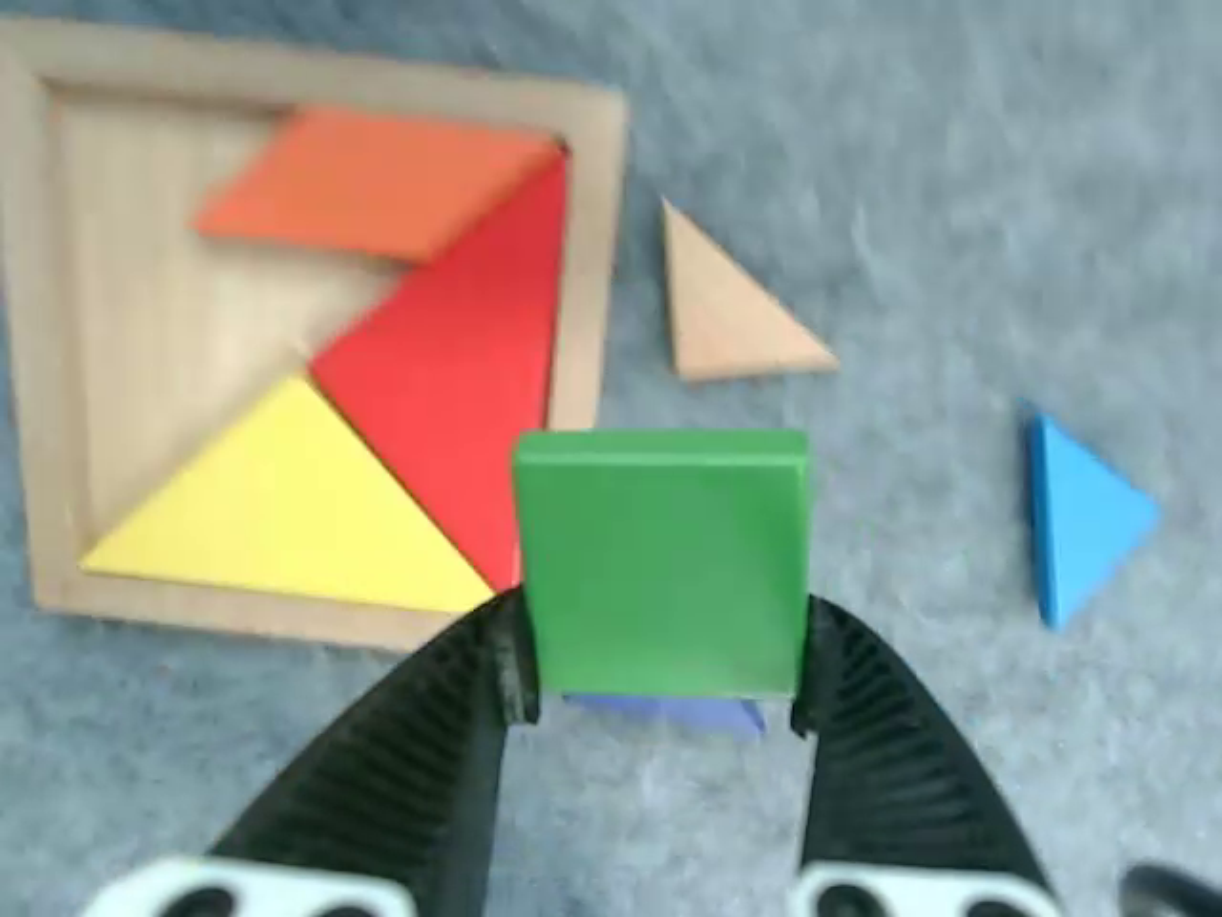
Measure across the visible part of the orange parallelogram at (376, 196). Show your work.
Real span: about 2.6 cm
Opposite edges: (370, 254), (386, 114)
Apparent span = sqrt((386 - 370)^2 + (254 - 114)^2) = 141 px
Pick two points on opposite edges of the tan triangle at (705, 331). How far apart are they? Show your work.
Real span: about 2.3 cm
Opposite edges: (674, 366), (753, 281)
Apparent span = sqrt((753 - 674)^2 + (366 - 281)^2) = 116 px
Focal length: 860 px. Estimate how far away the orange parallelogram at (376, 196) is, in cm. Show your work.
Depth = focal length * real span / apparent span = 860 * 2.6 / 141 = 15.9 cm
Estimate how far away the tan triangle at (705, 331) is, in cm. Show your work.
Depth = focal length * real span / apparent span = 860 * 2.3 / 116 = 17.1 cm
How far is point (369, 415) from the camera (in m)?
0.179
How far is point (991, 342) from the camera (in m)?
0.184
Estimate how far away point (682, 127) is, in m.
0.173
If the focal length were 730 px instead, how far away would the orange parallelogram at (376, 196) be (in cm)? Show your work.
Depth = focal length * real span / apparent span = 730 * 2.6 / 141 = 13.5 cm
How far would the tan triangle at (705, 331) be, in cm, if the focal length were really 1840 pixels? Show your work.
Depth = focal length * real span / apparent span = 1840 * 2.3 / 116 = 36.5 cm
